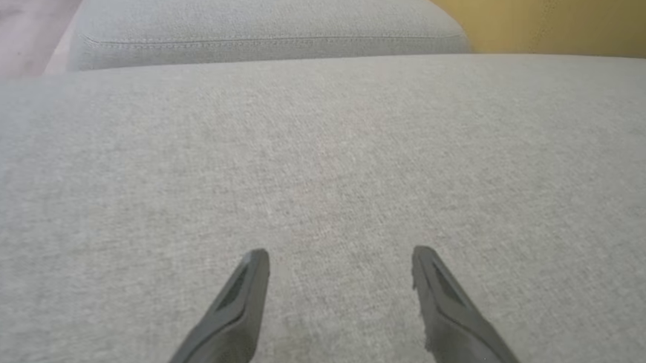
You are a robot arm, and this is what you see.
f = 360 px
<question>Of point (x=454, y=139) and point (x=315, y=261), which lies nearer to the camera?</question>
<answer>point (x=315, y=261)</answer>
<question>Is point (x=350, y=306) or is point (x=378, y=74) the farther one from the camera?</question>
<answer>point (x=378, y=74)</answer>
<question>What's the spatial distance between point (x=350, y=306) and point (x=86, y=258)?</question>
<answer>90 mm</answer>
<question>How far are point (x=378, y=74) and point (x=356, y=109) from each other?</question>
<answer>71 mm</answer>
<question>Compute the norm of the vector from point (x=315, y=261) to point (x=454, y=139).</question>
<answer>113 mm</answer>
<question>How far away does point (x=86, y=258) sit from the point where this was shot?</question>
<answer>122 mm</answer>
